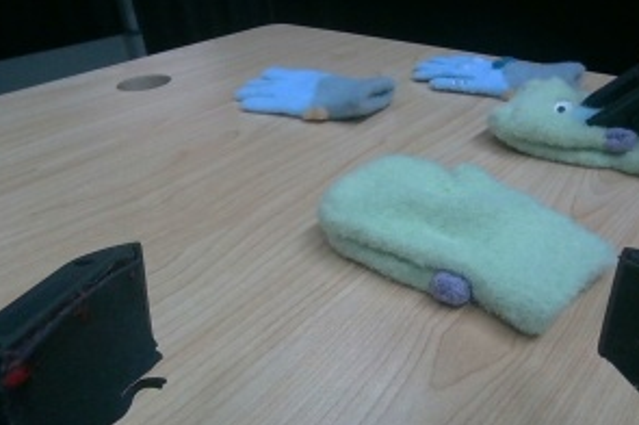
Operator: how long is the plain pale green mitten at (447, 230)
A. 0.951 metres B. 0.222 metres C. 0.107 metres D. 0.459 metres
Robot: C.
